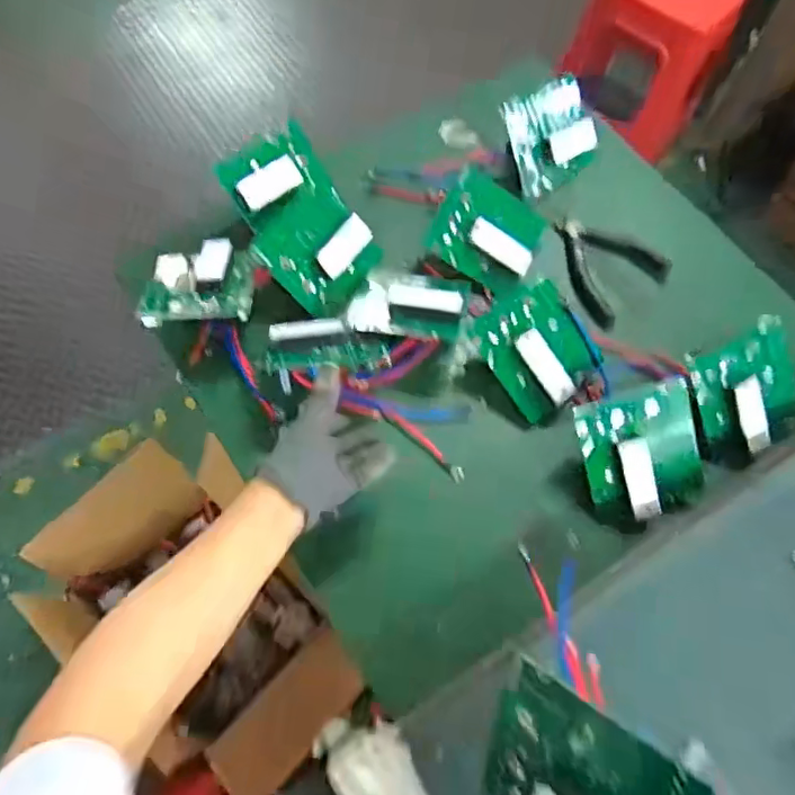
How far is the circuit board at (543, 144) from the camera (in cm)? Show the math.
Opposite edges: (514, 97), (557, 188)
Actual size across the line of sight: about 13.5 cm
Size in pixels = sqrt((557 - 514)^2 + (188 - 97)^2) = 101 px
Focal length: about 630 px
Depth = focal length * actual size / size in pixels = 630 * 13.5 / 101 = 84.2 cm
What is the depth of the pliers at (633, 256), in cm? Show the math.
Opposite edges: (553, 225), (669, 274)
Actual size across the line of sight: about 16.5 cm
Size in pixels = sqrt((669 - 553)^2 + (274 - 225)^2) = 126 px
Depth = focal length * actual size / size in pixels = 630 * 16.5 / 126 = 82.5 cm
